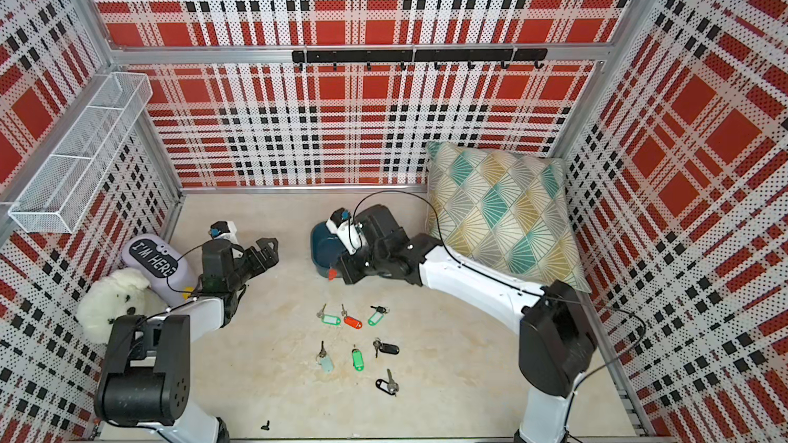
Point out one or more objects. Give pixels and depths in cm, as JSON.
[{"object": "black key with green tag", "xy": [376, 317], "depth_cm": 95.4}, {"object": "key with flat green tag", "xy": [334, 320], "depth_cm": 94.8}, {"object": "white wire mesh shelf", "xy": [58, 196], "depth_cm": 70.1}]
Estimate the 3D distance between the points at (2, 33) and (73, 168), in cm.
24.0
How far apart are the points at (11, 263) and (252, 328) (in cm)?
48.3
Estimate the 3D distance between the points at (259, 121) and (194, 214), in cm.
35.5
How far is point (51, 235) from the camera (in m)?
0.751
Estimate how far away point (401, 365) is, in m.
0.877
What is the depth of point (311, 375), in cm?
86.5
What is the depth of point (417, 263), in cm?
61.5
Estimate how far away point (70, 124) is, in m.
0.763
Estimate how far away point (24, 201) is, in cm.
64.3
